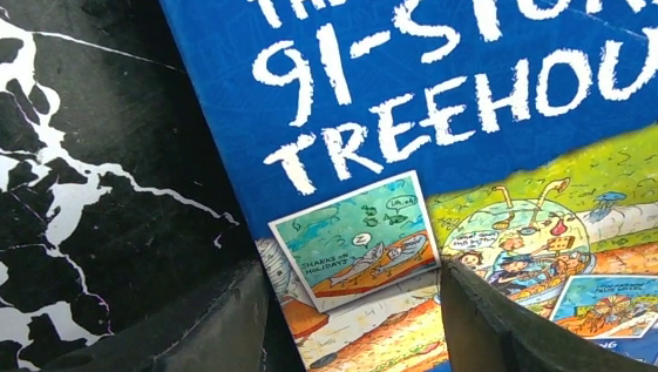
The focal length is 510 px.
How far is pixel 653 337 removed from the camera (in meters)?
0.171

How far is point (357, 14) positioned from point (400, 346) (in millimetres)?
108

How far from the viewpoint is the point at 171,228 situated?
5.78 inches

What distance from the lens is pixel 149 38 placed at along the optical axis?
12.7 cm

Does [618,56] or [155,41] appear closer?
[618,56]

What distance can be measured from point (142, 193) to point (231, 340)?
5.3cm

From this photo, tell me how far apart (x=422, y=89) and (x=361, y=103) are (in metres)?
0.013

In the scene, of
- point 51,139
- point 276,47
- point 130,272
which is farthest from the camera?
point 130,272

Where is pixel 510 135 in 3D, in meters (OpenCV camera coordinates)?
(0.042, -0.012, 0.114)

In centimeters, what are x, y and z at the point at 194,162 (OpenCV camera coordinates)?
(-3.7, -0.6, 14.4)

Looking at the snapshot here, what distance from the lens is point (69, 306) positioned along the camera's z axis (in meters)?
0.136

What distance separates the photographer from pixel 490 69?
10.3 cm

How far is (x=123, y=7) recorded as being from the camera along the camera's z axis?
0.121 meters

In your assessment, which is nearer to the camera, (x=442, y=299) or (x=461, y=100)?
(x=461, y=100)

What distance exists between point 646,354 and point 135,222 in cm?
18.2

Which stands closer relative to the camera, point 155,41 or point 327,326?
point 155,41

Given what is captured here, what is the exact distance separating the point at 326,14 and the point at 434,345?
0.377 feet

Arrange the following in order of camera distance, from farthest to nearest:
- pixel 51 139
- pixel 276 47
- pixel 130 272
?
1. pixel 130 272
2. pixel 51 139
3. pixel 276 47

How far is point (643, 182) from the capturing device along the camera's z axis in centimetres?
12.5

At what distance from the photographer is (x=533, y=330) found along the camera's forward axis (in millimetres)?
87

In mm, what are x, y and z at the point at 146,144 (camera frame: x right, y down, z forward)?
(-47, -11, 135)

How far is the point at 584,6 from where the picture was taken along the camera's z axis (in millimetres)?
96

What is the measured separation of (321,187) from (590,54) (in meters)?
0.064
